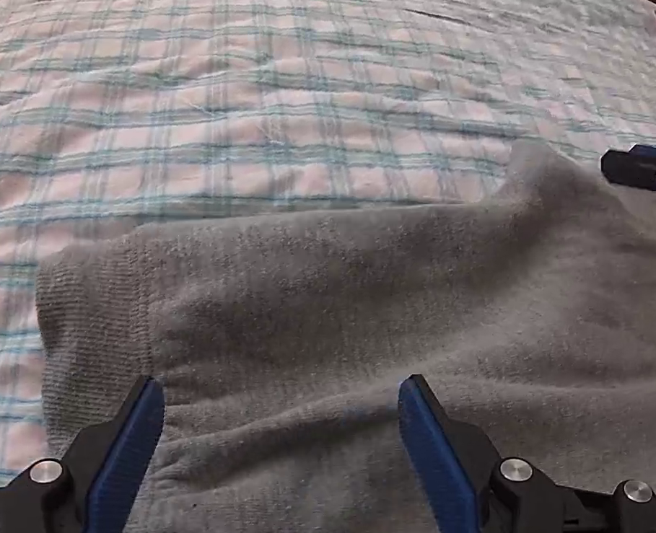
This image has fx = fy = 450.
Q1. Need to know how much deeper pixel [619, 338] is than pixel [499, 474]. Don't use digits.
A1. twelve centimetres

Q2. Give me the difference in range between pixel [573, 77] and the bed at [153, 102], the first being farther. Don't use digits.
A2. thirteen centimetres

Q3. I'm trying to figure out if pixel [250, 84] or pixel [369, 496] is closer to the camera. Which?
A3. pixel [369, 496]

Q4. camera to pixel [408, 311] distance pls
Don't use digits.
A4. eighteen centimetres

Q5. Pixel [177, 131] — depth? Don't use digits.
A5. twenty-three centimetres

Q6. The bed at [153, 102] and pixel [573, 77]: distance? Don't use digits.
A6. thirty-nine centimetres

